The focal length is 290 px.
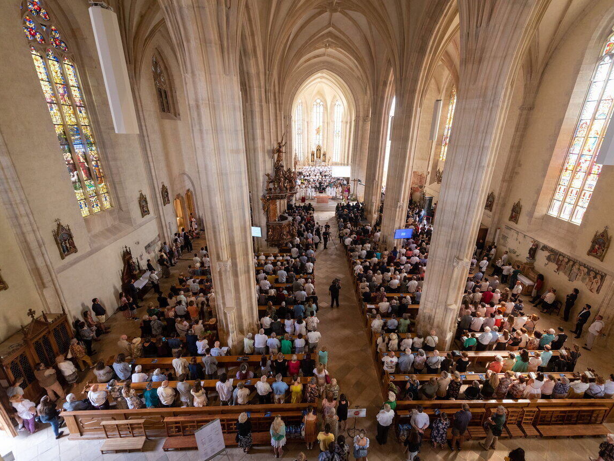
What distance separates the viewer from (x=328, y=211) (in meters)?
27.2

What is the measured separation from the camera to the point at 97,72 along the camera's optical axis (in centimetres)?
1160

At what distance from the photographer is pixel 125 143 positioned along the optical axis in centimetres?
1310

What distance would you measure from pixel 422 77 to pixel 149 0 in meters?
12.4

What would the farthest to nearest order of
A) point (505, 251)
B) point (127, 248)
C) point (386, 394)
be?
point (505, 251) → point (127, 248) → point (386, 394)

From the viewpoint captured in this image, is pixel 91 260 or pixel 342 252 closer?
pixel 91 260

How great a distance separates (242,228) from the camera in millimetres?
8997

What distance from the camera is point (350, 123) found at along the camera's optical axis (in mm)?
45955

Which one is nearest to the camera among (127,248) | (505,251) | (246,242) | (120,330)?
(246,242)

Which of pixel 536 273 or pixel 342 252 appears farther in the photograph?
pixel 342 252

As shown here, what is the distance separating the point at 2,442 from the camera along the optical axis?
6941mm

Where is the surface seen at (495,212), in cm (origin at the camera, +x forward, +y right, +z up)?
(1576, 1062, 98)

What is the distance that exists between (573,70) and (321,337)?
586 inches

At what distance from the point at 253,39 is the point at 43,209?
1085 centimetres

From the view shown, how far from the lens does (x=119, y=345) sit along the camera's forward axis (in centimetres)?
891

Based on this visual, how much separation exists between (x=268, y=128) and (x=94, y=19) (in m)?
12.9

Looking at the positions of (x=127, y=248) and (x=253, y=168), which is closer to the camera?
(x=127, y=248)

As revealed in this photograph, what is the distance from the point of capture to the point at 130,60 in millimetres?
13017

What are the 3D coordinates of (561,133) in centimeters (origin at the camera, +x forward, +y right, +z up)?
(1214, 1114, 424)

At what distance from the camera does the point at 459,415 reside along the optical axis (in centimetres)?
606

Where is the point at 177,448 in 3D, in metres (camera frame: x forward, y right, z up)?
(6.70, -2.95, -4.98)

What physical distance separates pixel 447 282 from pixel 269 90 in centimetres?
1444

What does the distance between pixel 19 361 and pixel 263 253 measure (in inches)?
356
